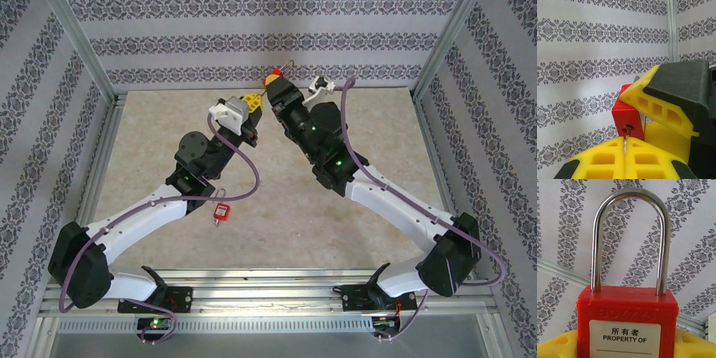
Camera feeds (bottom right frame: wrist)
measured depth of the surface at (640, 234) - 58.5 cm
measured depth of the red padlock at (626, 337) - 7.4 cm
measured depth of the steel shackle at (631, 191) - 8.2 cm
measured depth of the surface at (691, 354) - 6.9 cm
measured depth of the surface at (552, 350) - 7.0 cm
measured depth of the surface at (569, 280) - 80.1 cm
